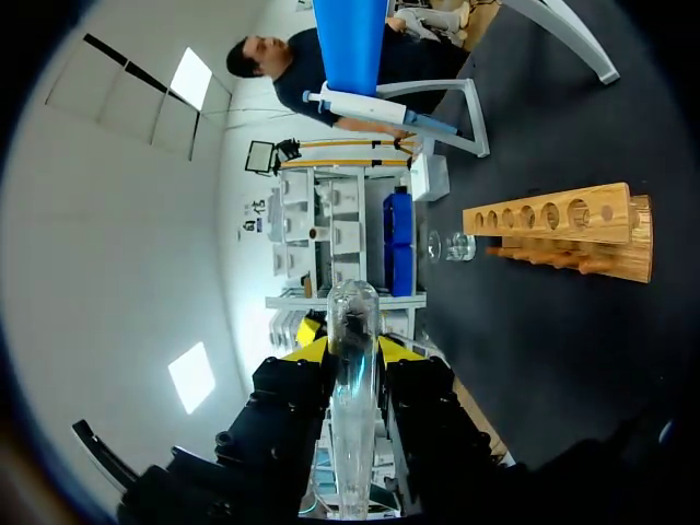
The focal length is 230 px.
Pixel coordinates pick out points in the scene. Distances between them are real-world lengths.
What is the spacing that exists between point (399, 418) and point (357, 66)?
0.313 m

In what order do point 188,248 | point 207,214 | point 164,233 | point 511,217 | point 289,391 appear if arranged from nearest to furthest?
point 289,391 < point 511,217 < point 164,233 < point 188,248 < point 207,214

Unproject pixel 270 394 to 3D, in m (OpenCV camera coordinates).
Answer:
(-0.037, 0.062, 0.085)

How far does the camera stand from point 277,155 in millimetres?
1667

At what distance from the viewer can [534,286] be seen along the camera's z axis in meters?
0.235

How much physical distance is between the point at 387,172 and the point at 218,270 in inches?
87.49

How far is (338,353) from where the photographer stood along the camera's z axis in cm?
11.1

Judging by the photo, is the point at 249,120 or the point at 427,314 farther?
the point at 249,120

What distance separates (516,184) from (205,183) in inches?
106.79

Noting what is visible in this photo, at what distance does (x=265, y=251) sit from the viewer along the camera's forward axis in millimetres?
2429

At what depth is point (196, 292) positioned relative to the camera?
1.971 m

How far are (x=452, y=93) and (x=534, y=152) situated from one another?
30.9 cm

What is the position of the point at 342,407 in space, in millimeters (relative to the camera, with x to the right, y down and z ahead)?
(-7, 88, 112)

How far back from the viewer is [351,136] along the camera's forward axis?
229.2cm

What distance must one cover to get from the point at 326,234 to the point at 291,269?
50.0 cm

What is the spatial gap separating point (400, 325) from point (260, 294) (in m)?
1.584

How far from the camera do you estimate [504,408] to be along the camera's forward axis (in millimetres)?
251

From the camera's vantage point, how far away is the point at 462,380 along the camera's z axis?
430mm

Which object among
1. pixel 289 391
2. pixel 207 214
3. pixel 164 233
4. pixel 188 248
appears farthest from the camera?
pixel 207 214

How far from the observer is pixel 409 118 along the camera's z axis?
0.268 m

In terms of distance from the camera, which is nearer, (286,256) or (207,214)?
(286,256)

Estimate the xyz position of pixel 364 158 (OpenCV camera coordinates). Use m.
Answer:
(0.109, -1.018, 2.275)

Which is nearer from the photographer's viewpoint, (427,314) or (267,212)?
(427,314)
